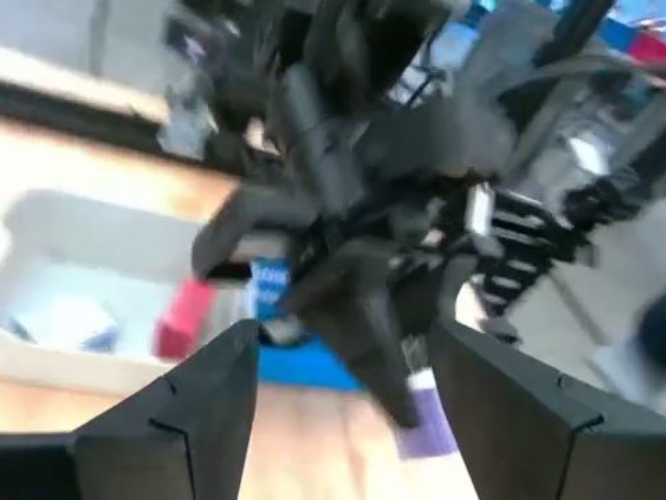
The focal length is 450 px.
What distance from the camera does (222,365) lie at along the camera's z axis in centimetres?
7.7

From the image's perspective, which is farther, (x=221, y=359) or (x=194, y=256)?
(x=194, y=256)

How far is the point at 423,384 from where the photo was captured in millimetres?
198

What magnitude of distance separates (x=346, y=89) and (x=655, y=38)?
4366 mm

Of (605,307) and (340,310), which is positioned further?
(605,307)

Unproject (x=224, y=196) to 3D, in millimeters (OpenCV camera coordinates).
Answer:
(-137, -67, 555)

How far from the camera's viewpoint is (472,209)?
2.197 ft

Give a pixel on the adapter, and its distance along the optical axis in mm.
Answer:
(425, 425), 192 mm

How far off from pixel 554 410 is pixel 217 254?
13.4 centimetres

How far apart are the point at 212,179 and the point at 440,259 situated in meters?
0.405

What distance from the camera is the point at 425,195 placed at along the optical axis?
22.8 cm

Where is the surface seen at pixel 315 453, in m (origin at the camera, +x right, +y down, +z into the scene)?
(-0.014, 0.162, 0.356)

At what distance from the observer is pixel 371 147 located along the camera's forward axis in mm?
227

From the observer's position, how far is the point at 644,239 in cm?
360.3

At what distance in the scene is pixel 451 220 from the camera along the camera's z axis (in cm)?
70.6

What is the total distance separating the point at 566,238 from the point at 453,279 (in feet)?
2.149

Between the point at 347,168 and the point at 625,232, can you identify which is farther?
the point at 625,232

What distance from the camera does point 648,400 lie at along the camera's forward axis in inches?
29.08
